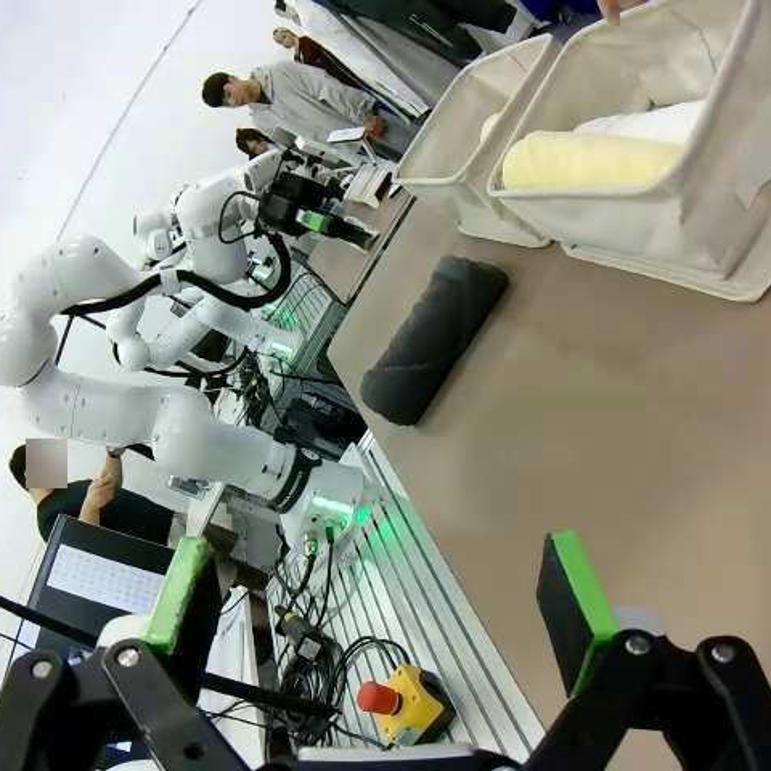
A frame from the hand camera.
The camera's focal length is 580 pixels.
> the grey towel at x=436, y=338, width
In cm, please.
Approximately 8.1 centimetres.
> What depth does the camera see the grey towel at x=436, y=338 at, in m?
0.662 metres, roughly.
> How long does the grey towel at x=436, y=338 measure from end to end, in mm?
213 millimetres end to end.
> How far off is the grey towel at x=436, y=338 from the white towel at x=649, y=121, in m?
0.336 metres or so.
